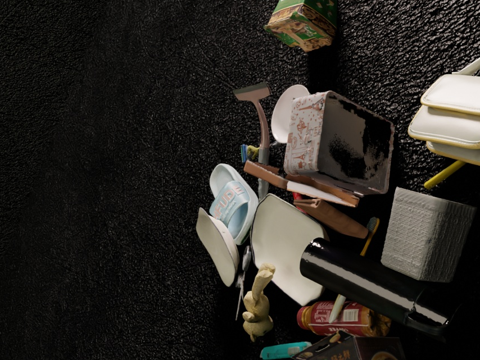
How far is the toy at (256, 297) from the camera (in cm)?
98.5
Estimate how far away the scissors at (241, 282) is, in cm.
104.5
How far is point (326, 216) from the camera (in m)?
0.851
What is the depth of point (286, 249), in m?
0.955
